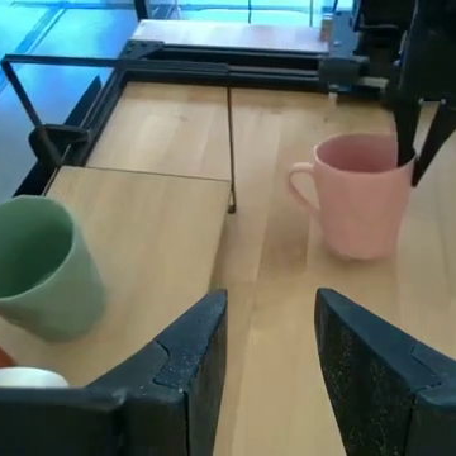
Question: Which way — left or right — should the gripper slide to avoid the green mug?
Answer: Right

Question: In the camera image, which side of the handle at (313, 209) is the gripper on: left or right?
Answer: Left

